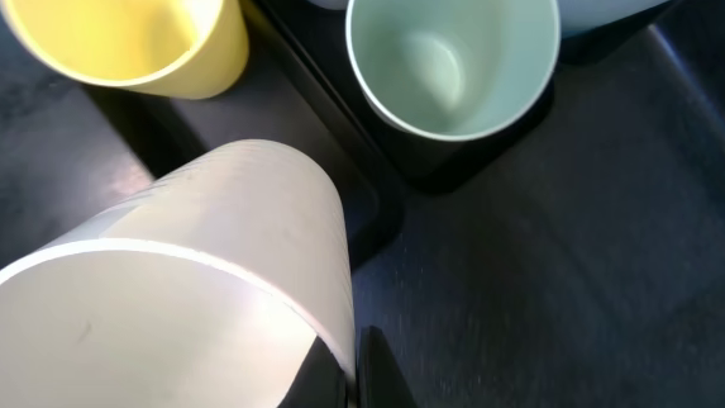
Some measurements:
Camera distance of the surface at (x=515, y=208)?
Depth: 8.8 inches.

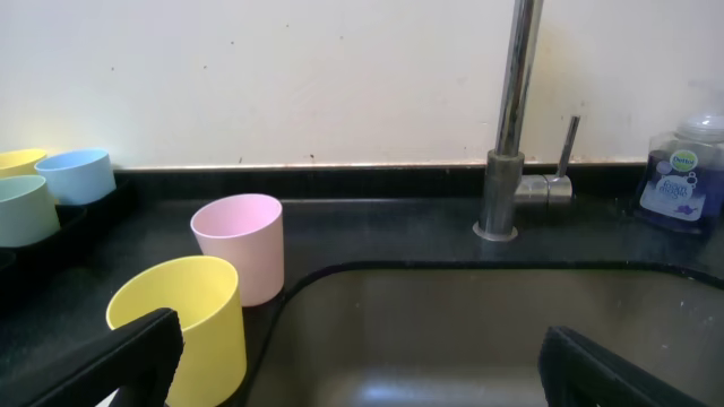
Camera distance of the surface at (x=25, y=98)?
Depth: 19.2 inches.

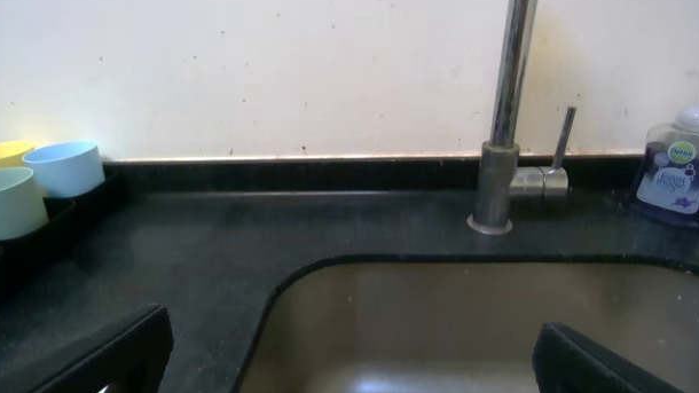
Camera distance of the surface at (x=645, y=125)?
Depth: 18.2 inches.

